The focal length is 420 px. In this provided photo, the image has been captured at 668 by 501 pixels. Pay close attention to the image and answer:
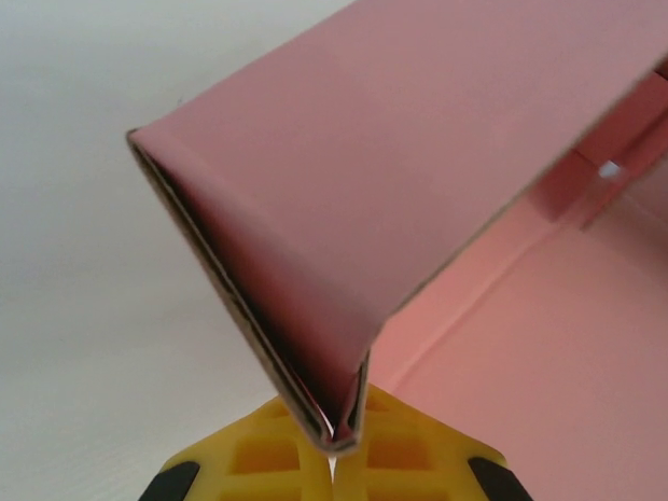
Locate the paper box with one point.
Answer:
(420,156)

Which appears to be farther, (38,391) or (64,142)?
(64,142)

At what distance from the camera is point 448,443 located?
0.067 m

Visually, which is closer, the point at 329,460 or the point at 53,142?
the point at 329,460

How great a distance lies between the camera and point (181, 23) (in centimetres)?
36.6

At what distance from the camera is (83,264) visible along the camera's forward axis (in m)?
0.250

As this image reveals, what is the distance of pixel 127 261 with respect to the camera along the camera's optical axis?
0.263 metres

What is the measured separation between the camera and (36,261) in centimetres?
23.9

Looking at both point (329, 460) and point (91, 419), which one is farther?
point (91, 419)

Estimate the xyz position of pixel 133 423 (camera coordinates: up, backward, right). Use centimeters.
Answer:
(-9.5, -22.9, -11.1)

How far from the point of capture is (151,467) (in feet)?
0.737

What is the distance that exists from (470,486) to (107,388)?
0.230 meters

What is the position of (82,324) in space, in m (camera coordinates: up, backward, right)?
(-0.042, -0.237, -0.143)

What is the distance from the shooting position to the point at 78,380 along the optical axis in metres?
0.225

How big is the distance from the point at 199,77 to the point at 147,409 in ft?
0.859

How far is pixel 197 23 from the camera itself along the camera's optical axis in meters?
0.376

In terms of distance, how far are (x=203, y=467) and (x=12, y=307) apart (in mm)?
225
